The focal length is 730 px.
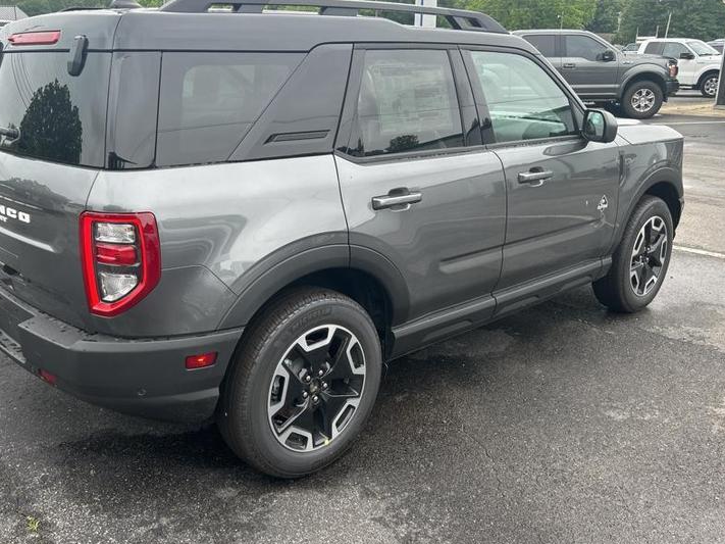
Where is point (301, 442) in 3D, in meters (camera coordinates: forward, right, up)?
(3.03, -0.25, -0.71)

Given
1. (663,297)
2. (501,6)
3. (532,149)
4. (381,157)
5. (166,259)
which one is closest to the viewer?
(166,259)

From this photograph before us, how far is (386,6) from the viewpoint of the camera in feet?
11.0

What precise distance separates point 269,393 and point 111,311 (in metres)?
0.70

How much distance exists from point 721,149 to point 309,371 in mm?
12321

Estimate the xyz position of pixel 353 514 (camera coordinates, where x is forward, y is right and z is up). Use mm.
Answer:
(2822, -36, -934)

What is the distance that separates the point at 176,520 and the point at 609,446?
1.92 metres

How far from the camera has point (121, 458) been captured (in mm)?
3147

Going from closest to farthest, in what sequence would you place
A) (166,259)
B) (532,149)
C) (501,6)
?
(166,259) → (532,149) → (501,6)

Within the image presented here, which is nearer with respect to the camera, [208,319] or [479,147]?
[208,319]

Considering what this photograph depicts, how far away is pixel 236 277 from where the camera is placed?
103 inches

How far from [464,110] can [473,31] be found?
50 centimetres

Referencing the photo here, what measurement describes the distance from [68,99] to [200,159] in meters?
0.54

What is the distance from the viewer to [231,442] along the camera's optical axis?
2.87 metres

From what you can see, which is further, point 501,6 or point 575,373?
point 501,6

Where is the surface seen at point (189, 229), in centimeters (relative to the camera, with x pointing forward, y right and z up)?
(249, -60, 15)

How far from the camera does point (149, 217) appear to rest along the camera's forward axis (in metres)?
2.41

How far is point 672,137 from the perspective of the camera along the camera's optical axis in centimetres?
490

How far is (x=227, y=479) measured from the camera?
9.95 ft

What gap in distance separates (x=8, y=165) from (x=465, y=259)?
2048mm

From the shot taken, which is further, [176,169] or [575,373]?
[575,373]

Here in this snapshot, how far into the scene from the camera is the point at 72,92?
2.59m

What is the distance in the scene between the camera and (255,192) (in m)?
2.66
